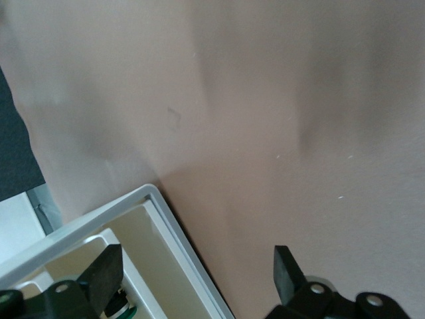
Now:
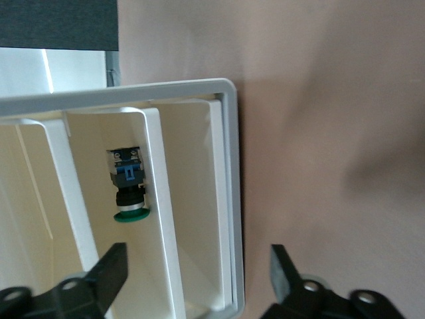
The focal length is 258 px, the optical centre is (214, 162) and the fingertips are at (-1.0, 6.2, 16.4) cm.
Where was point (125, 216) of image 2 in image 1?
out of view
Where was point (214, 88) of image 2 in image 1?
[142, 193]
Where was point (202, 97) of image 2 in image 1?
[137, 203]
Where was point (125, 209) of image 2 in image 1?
[115, 316]
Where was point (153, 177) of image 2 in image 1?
[127, 276]
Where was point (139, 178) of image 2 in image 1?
[116, 285]
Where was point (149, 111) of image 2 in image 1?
[104, 233]
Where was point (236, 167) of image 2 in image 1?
[182, 237]
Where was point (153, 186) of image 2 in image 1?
[131, 285]
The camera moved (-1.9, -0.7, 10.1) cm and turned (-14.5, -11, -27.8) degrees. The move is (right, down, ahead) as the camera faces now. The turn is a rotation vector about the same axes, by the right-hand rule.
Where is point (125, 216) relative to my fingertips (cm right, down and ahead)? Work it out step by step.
Same point in image 1: out of view, so can't triangulate
Estimated depth ≈ 27.9 cm
Right of the camera = (x − centre x) × depth / focal length = (125 − 214) × 27.9 / 258 = -9.6 cm
Down from the camera = (y − centre y) × depth / focal length = (216 − 162) × 27.9 / 258 = 5.8 cm
Offset = (right, down, depth) − fingertips = (-9.6, 5.8, 27.9) − (-1.0, 6.2, 16.4) = (-8.6, -0.4, 11.5) cm
Between the fingers? no
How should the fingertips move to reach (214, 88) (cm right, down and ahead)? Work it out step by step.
Same point in image 1: (142, 193)
Lens distortion: small, but the point shifts too little to triangulate reliably
Estimated depth ≈ 23.3 cm
Right of the camera = (x − centre x) × depth / focal length = (214 − 214) × 23.3 / 258 = 0.0 cm
Down from the camera = (y − centre y) × depth / focal length = (88 − 162) × 23.3 / 258 = -6.7 cm
Offset = (right, down, depth) − fingertips = (0.0, -6.7, 23.3) − (-1.0, 6.2, 16.4) = (1.0, -12.9, 6.9) cm
Between the fingers? no
